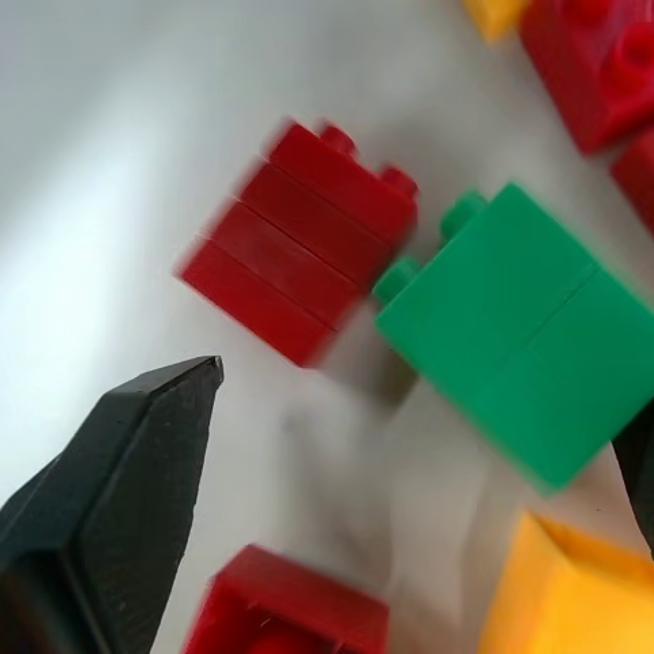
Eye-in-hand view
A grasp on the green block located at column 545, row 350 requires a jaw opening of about 0.038 metres.
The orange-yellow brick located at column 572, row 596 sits 0.085 metres from the camera.
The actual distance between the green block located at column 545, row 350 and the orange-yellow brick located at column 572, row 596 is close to 0.040 metres.
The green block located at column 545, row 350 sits 0.081 metres from the camera.
